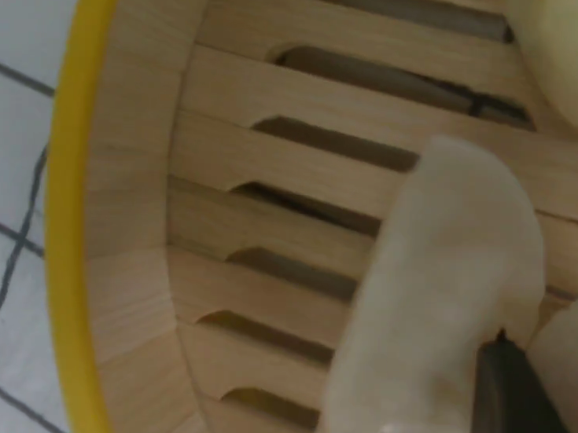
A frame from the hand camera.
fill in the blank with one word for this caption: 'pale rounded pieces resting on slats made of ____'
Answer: wood
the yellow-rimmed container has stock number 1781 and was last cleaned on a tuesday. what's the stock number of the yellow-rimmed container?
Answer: its stock number is 1781.
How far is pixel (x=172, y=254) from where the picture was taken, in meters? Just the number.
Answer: 0.151
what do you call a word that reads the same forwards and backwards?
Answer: a palindrome
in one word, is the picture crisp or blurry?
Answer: blurry
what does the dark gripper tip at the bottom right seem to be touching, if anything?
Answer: maybe a pale, cream-coloured piece
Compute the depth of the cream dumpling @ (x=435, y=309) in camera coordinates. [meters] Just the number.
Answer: 0.121
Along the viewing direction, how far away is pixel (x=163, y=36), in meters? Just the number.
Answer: 0.134
